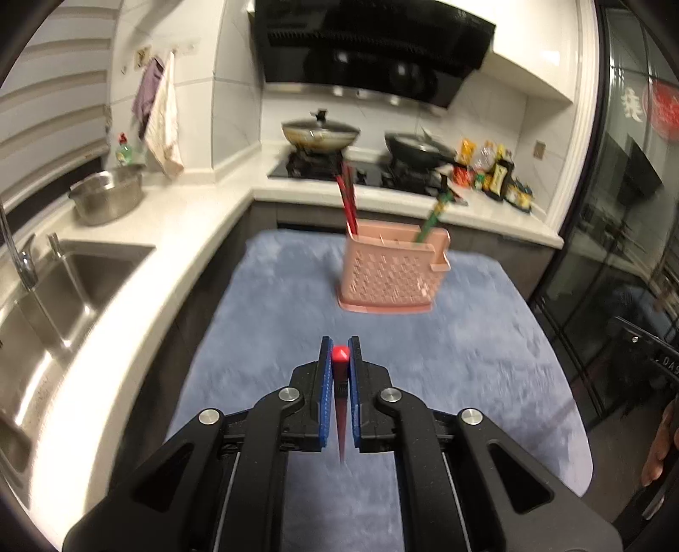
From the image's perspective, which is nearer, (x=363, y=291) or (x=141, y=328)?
(x=141, y=328)

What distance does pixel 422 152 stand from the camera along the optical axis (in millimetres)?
884

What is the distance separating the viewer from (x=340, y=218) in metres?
0.84

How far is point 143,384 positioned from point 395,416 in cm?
37.1

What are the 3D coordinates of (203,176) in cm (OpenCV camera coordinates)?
(-43.9, -31.9, 71.6)

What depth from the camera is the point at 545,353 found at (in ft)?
1.36

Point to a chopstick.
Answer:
[340,353]

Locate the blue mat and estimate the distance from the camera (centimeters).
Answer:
(263, 323), 41.7 centimeters

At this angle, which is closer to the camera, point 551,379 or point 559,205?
point 551,379

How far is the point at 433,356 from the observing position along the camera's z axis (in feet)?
1.32

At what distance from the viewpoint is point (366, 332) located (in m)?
0.43

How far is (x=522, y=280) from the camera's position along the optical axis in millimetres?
1017

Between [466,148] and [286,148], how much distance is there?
3.114ft

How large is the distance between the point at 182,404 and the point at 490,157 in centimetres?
155.6

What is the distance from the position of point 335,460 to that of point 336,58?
4.189 ft

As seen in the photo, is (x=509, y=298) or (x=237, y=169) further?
(x=237, y=169)

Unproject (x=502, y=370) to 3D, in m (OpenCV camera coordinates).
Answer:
(0.293, 0.171, 0.383)

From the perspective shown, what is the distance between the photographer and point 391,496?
224 millimetres

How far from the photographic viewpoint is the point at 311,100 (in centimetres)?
106.1
